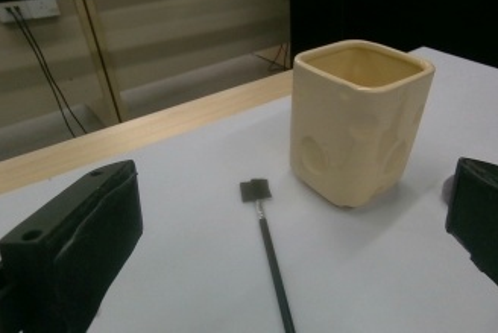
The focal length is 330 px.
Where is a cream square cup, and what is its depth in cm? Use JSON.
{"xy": [365, 93], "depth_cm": 20.1}
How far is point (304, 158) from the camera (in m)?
0.270
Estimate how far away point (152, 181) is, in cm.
29.4
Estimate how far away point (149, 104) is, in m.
1.631
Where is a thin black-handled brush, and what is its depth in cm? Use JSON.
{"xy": [255, 189], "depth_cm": 28.5}
